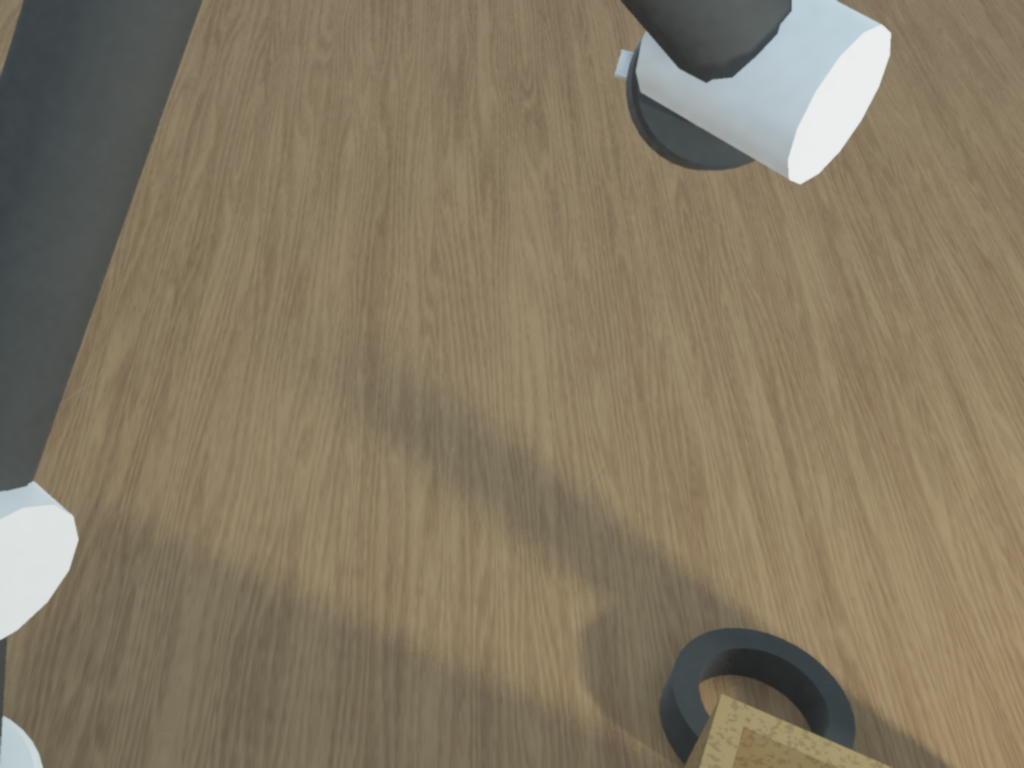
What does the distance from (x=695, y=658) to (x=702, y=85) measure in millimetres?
382

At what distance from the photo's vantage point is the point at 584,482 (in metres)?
0.97

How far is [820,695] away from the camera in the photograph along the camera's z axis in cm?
84.3

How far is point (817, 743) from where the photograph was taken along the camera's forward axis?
682 mm

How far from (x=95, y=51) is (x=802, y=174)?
27.3 cm

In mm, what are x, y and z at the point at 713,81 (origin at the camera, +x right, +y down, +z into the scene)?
(77, -115, 565)

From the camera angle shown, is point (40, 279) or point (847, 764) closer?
point (40, 279)

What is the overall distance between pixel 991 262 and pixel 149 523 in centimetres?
83.3

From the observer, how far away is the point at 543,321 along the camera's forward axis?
1.10 m

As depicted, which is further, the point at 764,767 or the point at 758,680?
the point at 758,680

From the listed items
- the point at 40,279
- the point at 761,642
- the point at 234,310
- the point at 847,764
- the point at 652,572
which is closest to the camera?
the point at 40,279

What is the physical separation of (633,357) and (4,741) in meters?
0.56

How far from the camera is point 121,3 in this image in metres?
0.46

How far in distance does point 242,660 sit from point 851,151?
2.948ft

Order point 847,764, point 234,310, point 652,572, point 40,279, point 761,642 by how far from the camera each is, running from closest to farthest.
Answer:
point 40,279
point 847,764
point 761,642
point 652,572
point 234,310

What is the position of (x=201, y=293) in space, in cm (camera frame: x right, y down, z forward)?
(-21.4, -6.3, 102.8)

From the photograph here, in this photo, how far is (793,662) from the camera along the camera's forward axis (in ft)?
2.81

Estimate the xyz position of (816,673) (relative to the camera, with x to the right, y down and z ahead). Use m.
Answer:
(0.175, 0.166, 0.854)

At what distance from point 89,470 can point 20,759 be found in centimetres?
23.3

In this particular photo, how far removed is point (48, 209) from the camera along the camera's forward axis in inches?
19.04

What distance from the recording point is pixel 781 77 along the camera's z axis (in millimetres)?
550

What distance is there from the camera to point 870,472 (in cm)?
105.6

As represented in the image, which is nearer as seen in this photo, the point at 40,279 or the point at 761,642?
the point at 40,279
